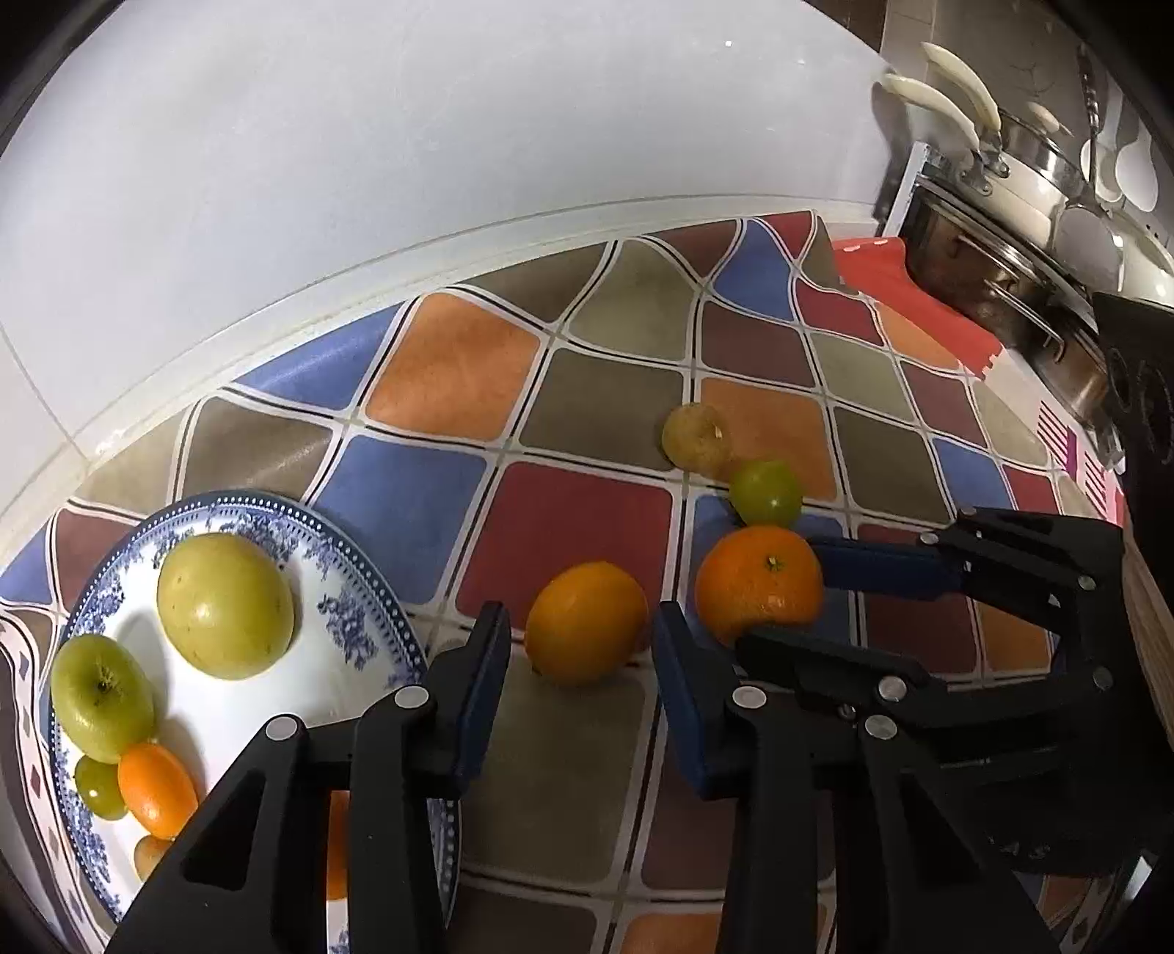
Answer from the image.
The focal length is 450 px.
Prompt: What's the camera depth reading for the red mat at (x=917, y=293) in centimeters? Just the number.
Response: 33.8

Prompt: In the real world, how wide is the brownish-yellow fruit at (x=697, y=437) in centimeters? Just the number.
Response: 2.8

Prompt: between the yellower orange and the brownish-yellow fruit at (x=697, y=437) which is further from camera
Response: brownish-yellow fruit

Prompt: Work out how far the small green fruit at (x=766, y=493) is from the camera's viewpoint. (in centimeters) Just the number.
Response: 15.3

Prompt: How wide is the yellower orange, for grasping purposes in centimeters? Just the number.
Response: 3.8

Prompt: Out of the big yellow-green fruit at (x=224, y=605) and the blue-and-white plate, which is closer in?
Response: big yellow-green fruit

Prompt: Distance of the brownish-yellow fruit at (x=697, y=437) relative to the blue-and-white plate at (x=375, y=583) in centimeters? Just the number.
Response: 12.7

